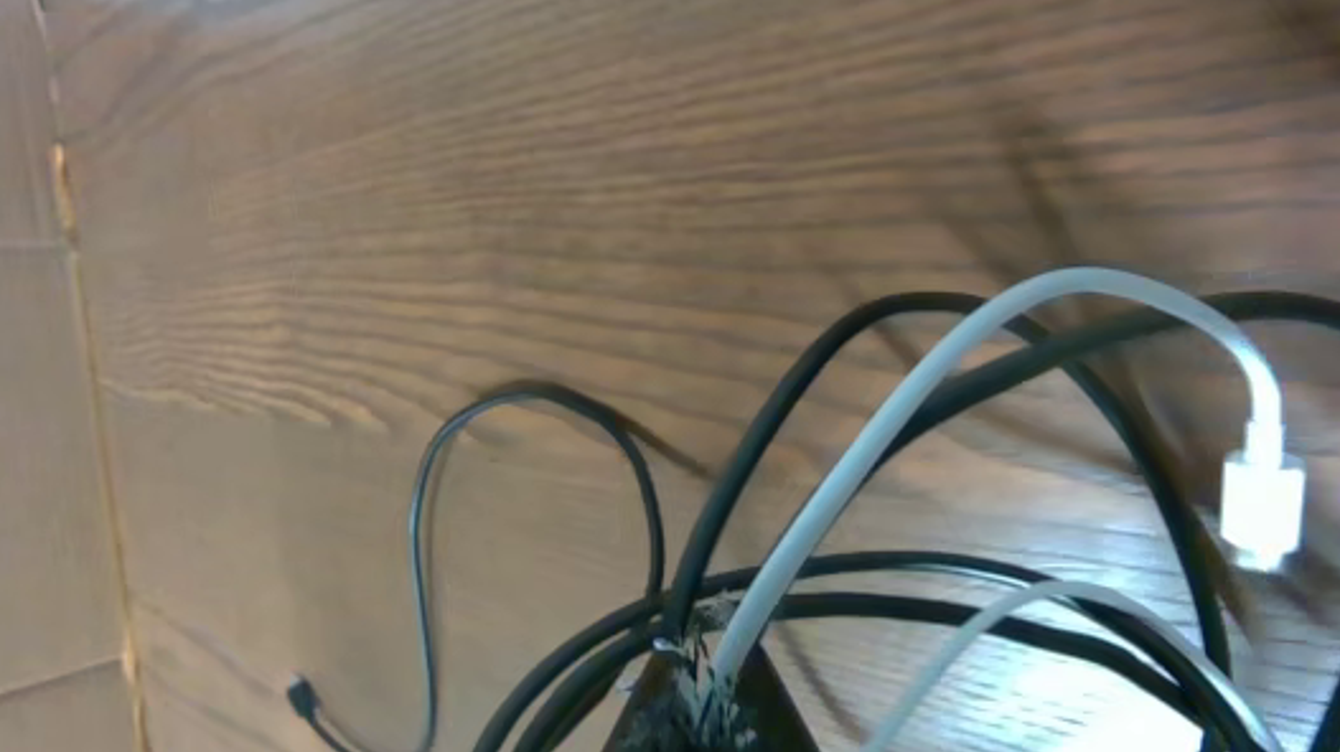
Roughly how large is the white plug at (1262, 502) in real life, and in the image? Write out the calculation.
True size ≈ 3.1 cm
Edge pixels: (1262, 425), (1262, 570)
Apparent size = 570 − 425 = 145 px
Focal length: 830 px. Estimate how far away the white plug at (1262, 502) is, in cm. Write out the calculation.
Distance from the camera = focal length × true size ÷ apparent size = 830 × 3.1 ÷ 145 = 17.7 cm
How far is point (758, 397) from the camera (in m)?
0.25
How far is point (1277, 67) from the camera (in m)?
0.16
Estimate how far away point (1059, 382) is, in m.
0.20
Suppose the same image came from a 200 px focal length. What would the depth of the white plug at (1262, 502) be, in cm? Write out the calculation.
Distance from the camera = focal length × true size ÷ apparent size = 200 × 3.1 ÷ 145 = 4.3 cm
